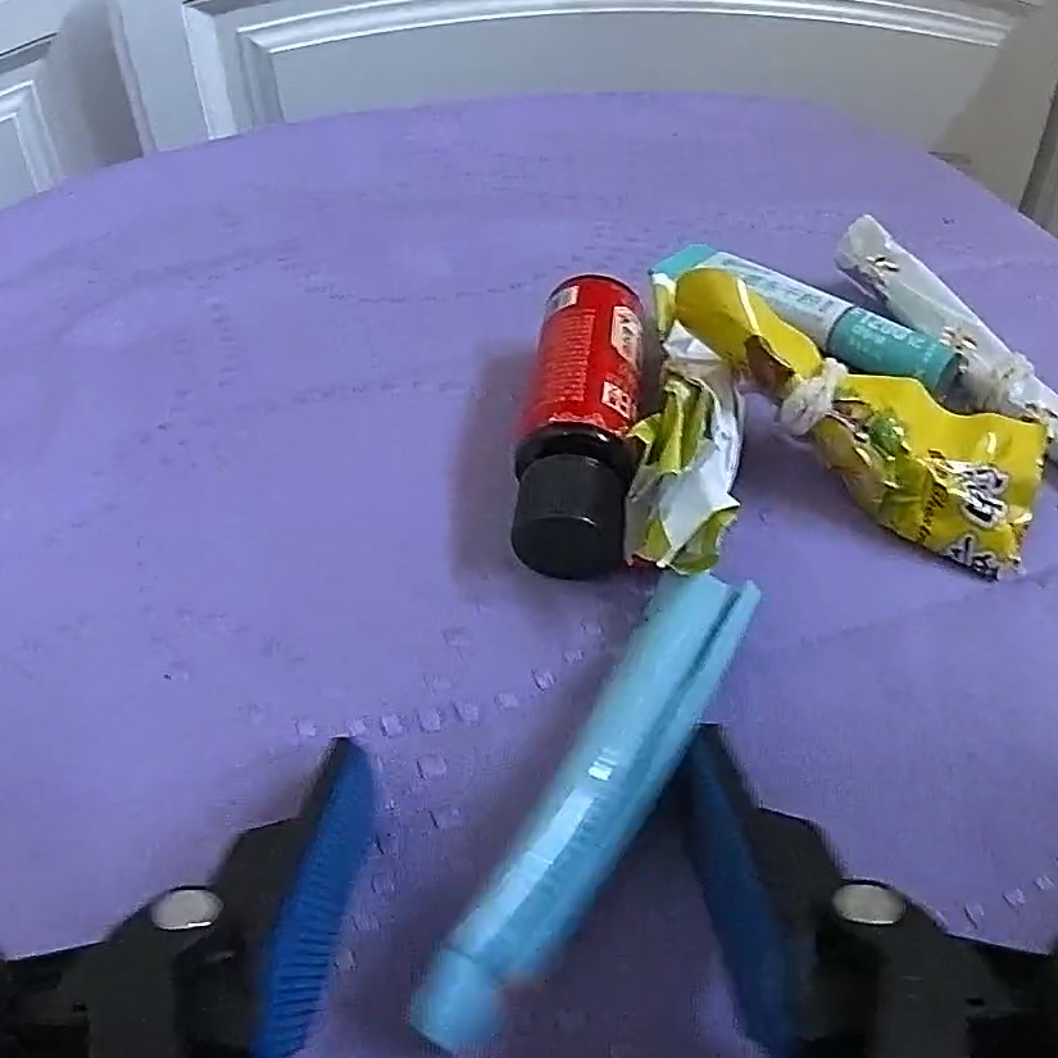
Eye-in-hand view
Considering only the image's vertical axis, the way the black cap at 571,517 lies from the light blue tube at 579,820 is up.
Left/right direction to push the tied white paper roll to the crumpled yellow-white wrapper at 684,471: left.
Relative to the teal tube at 844,331, the light blue tube at 579,820 in camera depth is closer.
Looking at the image, the light blue tube at 579,820 is positioned relative to the tied white paper roll in this vertical direction: down.
To reach the tied white paper roll, the black cap at 571,517 would have to move horizontally in the image, toward the right.
In terms of distance from the viewer, the tied white paper roll is, compared with the light blue tube at 579,820, farther.
Carrying the tied white paper roll to the light blue tube at 579,820 means a horizontal move to the left in the frame.
